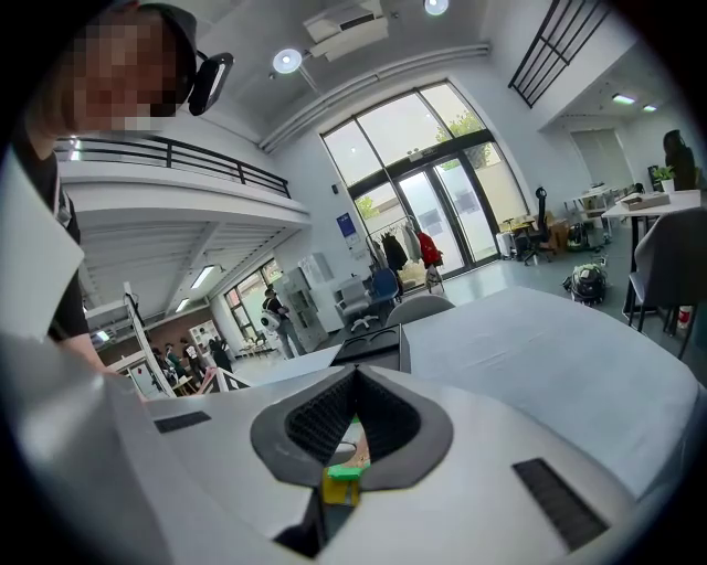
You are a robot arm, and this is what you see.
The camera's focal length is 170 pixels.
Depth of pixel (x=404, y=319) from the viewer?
Roughly 0.708m.
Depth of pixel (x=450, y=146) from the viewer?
Roughly 2.727m.
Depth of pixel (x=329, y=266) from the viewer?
Roughly 3.743m.
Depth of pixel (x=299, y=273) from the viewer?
Roughly 3.574m.
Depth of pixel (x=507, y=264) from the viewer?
Roughly 2.632m.
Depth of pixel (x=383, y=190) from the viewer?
Roughly 3.367m.
